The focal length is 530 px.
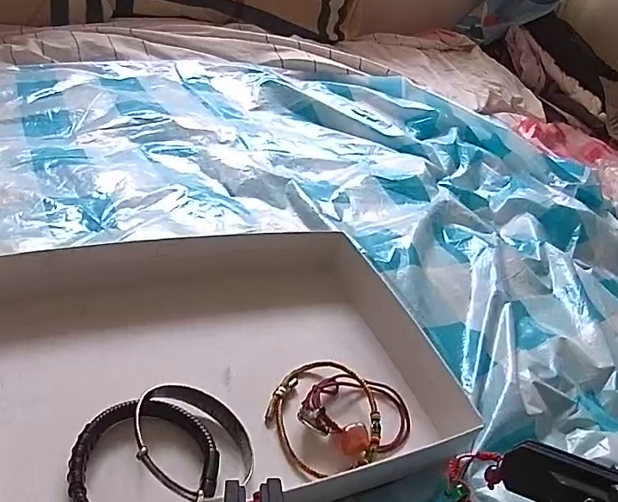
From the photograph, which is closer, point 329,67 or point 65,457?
point 65,457

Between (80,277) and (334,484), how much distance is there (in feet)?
0.655

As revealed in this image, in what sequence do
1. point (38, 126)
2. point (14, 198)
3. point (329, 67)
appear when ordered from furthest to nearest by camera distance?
1. point (329, 67)
2. point (38, 126)
3. point (14, 198)

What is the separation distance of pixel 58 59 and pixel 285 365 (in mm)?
633

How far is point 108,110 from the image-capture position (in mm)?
593

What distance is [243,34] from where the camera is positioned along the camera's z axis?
2.976 feet

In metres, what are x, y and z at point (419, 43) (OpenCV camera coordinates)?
(0.287, -0.534, 1.258)

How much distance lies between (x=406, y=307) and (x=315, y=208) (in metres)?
0.131

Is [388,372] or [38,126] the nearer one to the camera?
[388,372]

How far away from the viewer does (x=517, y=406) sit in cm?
33.9

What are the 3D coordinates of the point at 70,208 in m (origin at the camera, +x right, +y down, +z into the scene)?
(-0.191, -0.041, 0.400)

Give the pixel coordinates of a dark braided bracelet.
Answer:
[108, 474]

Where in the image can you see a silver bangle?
(194,431)

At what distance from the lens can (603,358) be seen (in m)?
0.421

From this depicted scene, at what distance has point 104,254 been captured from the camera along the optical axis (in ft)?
1.032

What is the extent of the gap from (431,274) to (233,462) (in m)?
0.247

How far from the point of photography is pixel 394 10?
4.235 ft

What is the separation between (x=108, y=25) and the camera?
0.831 metres

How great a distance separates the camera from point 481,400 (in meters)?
0.345
